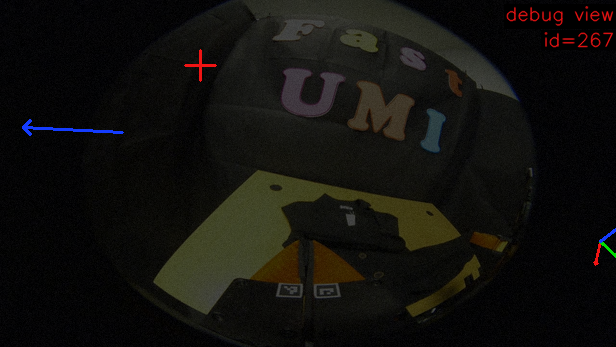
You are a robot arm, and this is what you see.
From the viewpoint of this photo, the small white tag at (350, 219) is 18.0 in away.
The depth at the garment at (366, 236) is 13.8 in.
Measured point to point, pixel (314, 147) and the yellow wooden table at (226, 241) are 23.5 in apart.
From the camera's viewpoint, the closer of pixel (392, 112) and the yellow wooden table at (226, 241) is the yellow wooden table at (226, 241).
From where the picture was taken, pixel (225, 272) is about 8.5 in away.
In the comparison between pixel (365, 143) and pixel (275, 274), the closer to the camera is pixel (275, 274).
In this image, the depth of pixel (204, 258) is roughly 9.0 in.
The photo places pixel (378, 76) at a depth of 21.8 in.
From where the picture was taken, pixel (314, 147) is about 28.8 in away.
